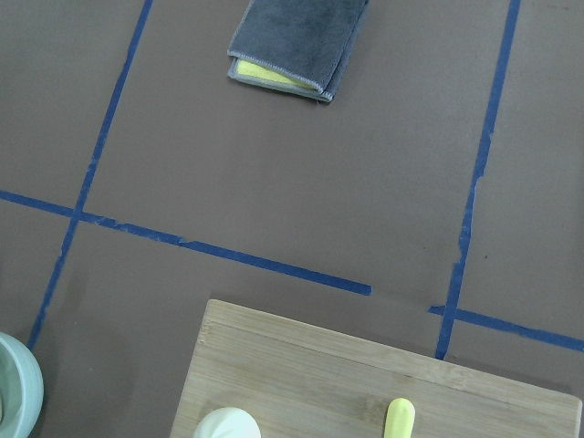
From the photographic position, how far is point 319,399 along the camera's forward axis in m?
0.372

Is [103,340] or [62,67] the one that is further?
[62,67]

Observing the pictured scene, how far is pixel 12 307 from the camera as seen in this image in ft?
1.483

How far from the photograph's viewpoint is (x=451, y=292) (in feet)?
1.265

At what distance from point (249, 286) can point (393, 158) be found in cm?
19.1

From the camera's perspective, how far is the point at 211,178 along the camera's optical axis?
44.5 centimetres

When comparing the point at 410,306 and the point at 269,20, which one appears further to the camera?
the point at 269,20

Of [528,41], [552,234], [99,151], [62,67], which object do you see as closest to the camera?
[552,234]

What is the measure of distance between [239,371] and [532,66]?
40.9 centimetres

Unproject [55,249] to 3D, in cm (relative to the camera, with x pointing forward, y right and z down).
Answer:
(45.8, -25.8, 3.5)

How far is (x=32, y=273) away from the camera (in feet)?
1.498

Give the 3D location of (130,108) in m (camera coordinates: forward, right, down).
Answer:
(0.478, -0.184, -0.124)

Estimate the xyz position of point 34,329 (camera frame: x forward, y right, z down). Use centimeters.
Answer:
(44.4, -27.3, 11.8)

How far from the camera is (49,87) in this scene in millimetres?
502

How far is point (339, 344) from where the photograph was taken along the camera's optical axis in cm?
37.9

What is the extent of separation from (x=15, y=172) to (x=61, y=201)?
0.241ft

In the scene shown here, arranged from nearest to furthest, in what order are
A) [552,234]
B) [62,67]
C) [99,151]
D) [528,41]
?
1. [552,234]
2. [528,41]
3. [99,151]
4. [62,67]

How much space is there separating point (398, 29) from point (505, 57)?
4.35 inches

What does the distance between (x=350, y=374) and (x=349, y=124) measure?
0.242 metres

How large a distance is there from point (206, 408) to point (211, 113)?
0.977ft

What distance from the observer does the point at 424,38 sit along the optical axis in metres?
0.438

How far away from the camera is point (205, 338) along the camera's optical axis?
15.72 inches
